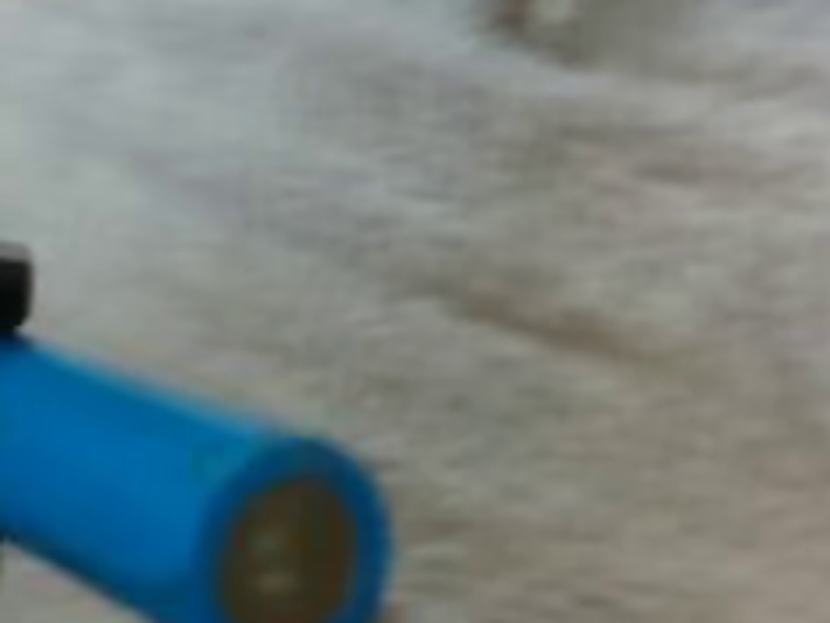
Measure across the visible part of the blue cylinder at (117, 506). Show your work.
Physical span ≈ 1.7 cm
Endpoints: (91, 584), (159, 389)
Apparent span = √((159 - 91)² + (584 - 389)²) = 207 px
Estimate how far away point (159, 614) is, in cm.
15.9
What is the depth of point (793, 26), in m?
0.406
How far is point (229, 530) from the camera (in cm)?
15.4
